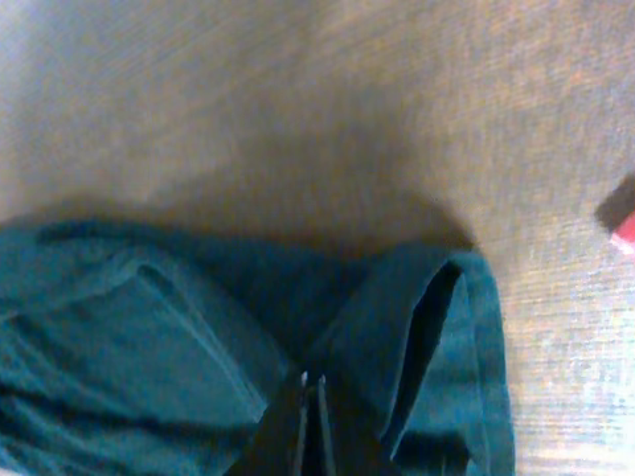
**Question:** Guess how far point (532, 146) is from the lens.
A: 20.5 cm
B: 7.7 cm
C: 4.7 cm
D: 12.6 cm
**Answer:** D

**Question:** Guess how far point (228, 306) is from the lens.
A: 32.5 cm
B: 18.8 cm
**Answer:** B

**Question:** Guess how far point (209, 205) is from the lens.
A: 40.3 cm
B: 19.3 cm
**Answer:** B

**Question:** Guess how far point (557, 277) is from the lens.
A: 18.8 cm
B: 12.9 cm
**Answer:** B

